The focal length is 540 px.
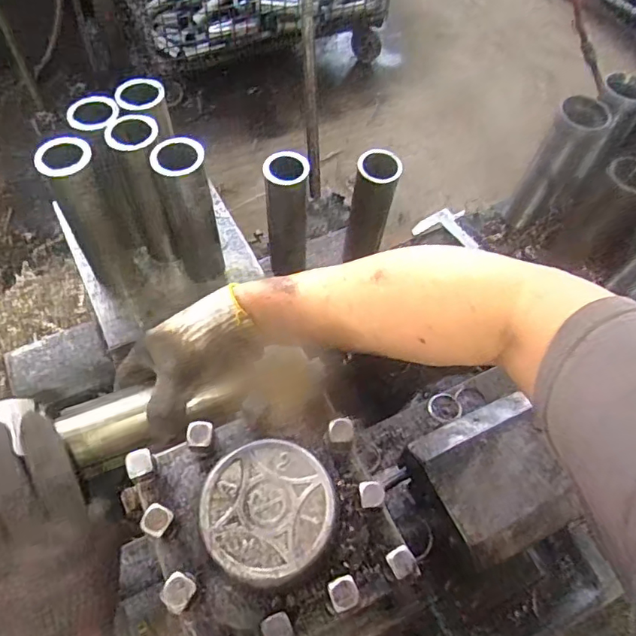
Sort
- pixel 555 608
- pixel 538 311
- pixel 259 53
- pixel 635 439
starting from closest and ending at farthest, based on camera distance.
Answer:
1. pixel 635 439
2. pixel 538 311
3. pixel 555 608
4. pixel 259 53

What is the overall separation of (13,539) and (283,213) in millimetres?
368

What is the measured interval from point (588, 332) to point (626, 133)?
486 millimetres

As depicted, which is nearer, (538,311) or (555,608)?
(538,311)

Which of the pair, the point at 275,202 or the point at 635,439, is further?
the point at 275,202

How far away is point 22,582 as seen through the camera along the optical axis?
34.6 cm

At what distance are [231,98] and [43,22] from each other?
687 millimetres

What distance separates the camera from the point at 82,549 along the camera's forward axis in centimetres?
36.8

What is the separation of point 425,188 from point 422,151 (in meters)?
0.130

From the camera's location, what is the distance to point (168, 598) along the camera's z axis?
299 millimetres

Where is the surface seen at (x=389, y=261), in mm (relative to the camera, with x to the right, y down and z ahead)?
(51, -40, 378)

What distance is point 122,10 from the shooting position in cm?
187.1

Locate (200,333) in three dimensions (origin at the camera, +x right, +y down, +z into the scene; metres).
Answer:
(-0.090, 0.012, 0.409)

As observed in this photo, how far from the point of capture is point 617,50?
208.4 centimetres

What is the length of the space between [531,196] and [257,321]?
0.464 metres

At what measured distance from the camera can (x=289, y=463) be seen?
13.35 inches

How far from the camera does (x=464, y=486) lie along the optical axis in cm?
45.5

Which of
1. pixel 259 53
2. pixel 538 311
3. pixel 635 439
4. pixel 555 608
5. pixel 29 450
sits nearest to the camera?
pixel 635 439

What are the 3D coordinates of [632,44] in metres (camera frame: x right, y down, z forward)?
(1.167, -1.014, 1.991)

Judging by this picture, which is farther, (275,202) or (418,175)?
(418,175)

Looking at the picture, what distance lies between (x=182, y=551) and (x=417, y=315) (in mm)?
220

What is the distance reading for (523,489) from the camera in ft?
1.496

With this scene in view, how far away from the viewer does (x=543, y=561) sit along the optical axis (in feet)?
1.709
